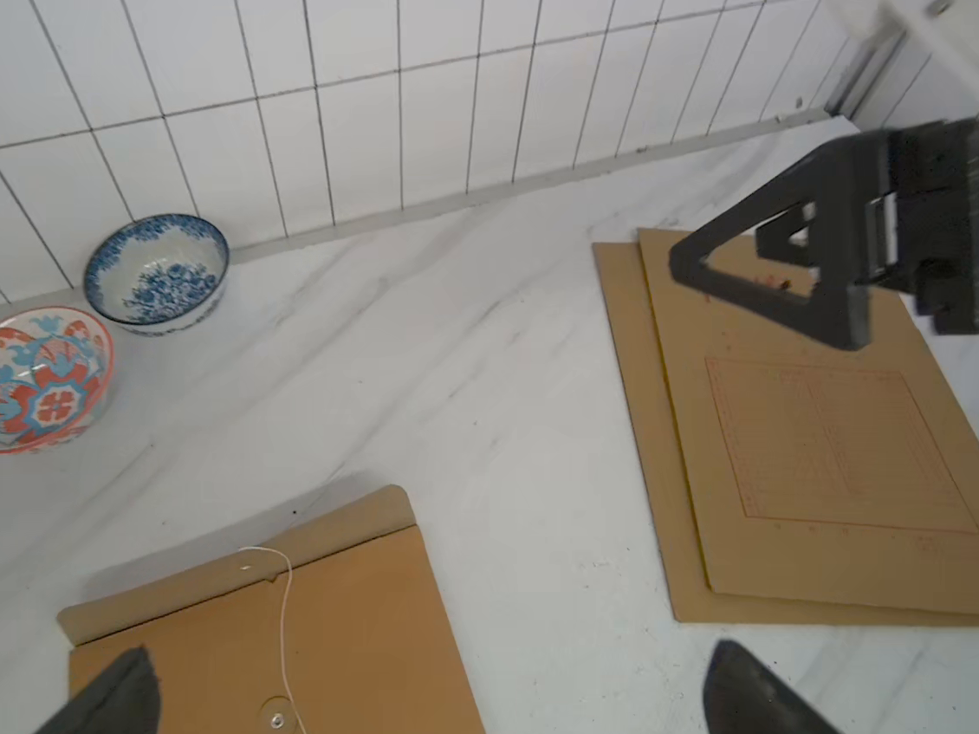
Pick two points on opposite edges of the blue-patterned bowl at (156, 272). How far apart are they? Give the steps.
Actual size ≈ 11.5 cm
Edges: (86, 275), (225, 275)
Apparent size = 225 − 86 = 139 px
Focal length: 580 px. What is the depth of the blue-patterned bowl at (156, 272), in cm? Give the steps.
Depth = focal length × actual size / apparent size = 580 × 11.5 / 139 = 48.0 cm
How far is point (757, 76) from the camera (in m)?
0.655
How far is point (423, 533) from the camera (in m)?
0.414
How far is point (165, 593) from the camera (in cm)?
37.8
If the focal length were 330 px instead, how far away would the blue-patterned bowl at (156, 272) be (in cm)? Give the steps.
Depth = focal length × actual size / apparent size = 330 × 11.5 / 139 = 27.3 cm
